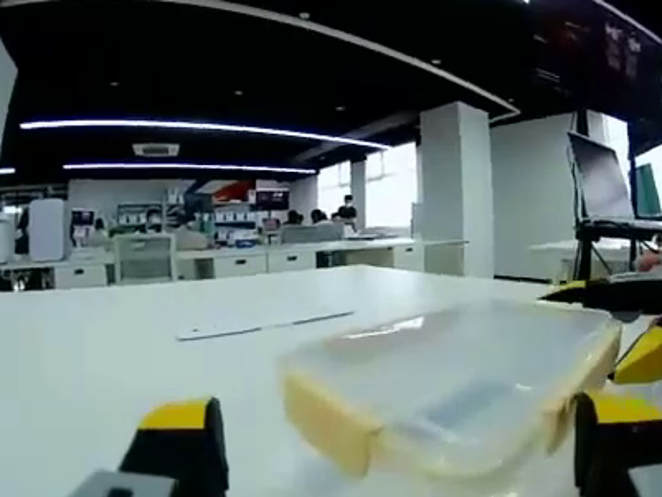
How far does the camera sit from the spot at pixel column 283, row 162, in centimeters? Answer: It's about 621.0 cm away.
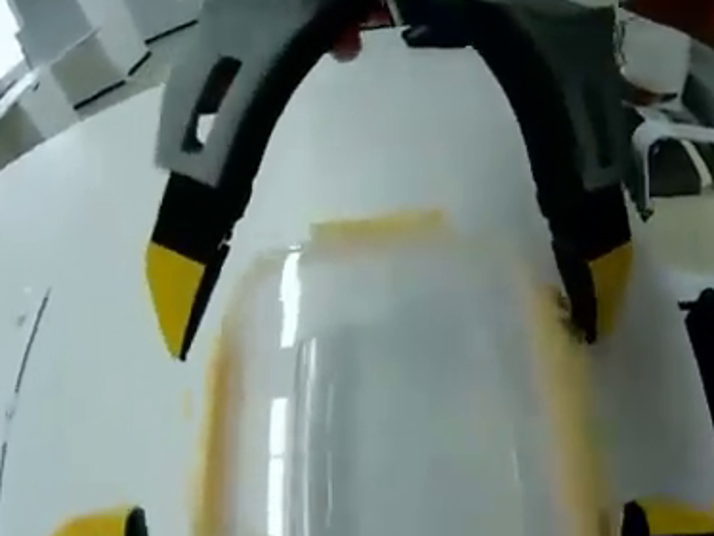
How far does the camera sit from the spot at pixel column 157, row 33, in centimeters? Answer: It's about 375.0 cm away.
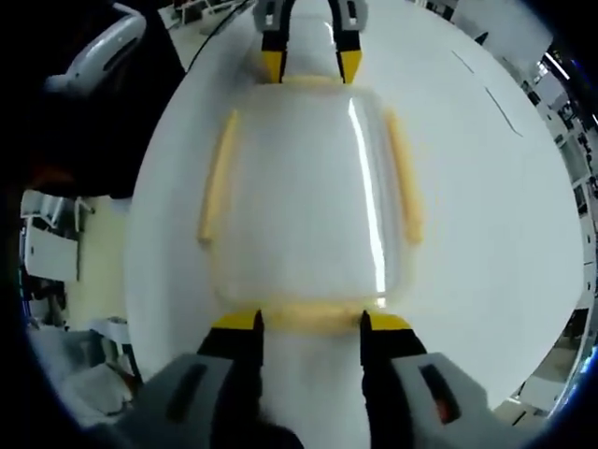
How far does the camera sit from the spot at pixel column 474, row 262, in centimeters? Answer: It's about 13.0 cm away.
